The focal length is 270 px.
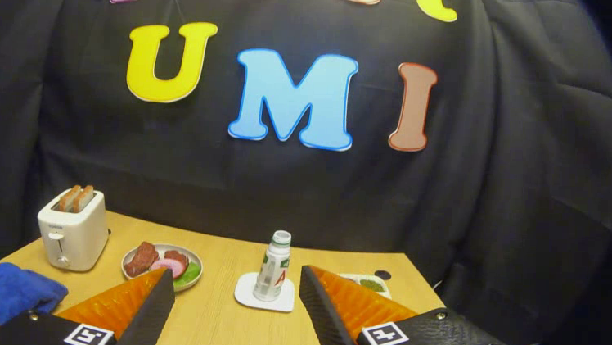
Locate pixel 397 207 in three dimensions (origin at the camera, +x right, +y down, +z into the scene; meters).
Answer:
(0.287, 0.123, 0.795)

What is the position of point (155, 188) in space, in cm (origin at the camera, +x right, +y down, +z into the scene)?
(-47.8, 6.5, 76.5)

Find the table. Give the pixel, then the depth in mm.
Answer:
[235,343], 386 mm

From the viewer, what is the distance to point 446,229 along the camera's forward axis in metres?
0.79

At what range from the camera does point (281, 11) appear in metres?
0.66

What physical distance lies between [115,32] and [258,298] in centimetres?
105.9

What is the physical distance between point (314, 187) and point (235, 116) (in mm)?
324

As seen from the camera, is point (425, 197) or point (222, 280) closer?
point (222, 280)

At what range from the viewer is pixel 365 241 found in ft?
2.69

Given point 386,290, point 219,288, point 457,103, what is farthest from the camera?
point 457,103

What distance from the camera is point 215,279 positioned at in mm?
578

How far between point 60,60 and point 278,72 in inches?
35.95

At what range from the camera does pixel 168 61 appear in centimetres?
68.1

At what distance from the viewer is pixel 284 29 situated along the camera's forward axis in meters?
0.68

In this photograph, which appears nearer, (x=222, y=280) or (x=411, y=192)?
(x=222, y=280)

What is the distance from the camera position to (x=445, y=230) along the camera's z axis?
78.8 cm

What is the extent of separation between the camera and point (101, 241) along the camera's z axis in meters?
0.53

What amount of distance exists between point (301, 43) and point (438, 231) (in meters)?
0.78
